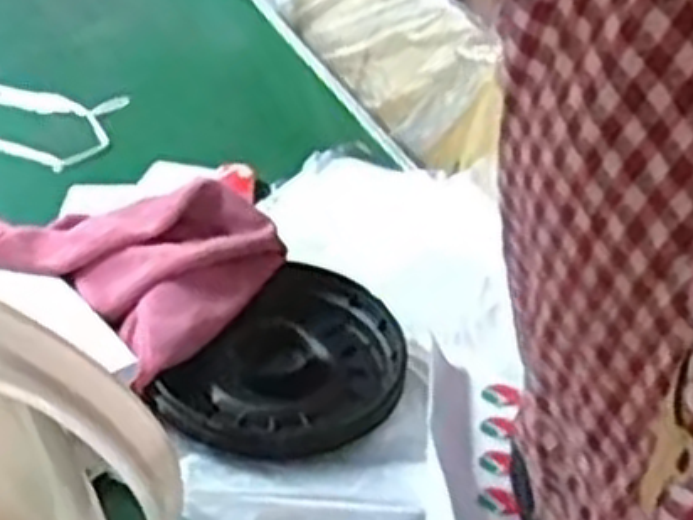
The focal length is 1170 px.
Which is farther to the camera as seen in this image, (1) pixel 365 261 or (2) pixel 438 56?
(2) pixel 438 56

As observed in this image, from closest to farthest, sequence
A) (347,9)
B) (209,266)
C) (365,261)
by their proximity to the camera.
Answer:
(209,266) < (365,261) < (347,9)

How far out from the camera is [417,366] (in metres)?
0.650

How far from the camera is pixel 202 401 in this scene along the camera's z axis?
63.3 cm

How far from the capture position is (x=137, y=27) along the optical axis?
990 millimetres

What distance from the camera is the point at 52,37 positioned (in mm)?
958

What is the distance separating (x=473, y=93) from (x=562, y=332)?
1.641 feet

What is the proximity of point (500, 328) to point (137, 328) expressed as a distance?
7.98 inches

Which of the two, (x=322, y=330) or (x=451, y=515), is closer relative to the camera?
(x=451, y=515)

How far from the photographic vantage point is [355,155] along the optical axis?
81.3cm

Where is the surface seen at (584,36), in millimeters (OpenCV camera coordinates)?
(54, -52, 289)

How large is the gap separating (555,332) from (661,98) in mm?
91

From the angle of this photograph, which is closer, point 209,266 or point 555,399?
point 555,399

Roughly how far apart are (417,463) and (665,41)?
14.19 inches

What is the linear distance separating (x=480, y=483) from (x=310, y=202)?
0.864ft

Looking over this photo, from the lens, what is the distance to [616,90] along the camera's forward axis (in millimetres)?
279

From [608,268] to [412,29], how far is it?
592 mm

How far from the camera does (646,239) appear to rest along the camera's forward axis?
288mm

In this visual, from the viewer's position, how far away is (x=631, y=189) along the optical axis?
0.286m

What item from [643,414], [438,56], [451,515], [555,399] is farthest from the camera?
[438,56]

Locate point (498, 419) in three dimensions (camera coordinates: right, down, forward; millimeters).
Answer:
(73, 79, 597)

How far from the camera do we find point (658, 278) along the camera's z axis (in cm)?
28.8

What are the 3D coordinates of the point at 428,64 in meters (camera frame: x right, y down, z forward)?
(0.056, -0.138, 0.853)
